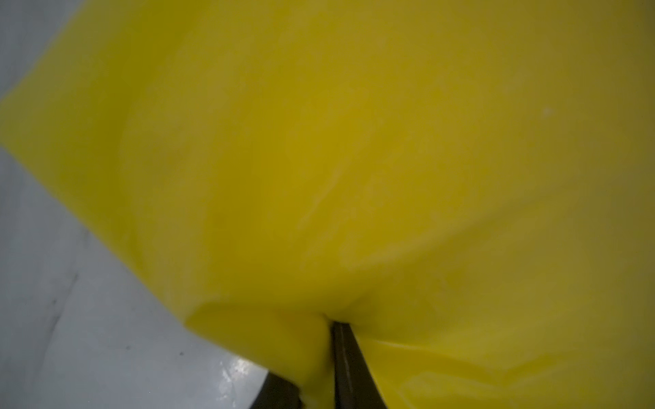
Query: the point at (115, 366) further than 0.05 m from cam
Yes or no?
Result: Yes
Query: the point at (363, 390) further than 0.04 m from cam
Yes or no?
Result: Yes
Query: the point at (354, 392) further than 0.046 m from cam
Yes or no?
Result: Yes
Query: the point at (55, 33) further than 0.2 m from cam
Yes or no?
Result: No
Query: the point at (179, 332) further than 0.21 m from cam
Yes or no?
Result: No
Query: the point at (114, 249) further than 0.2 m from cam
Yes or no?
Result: No
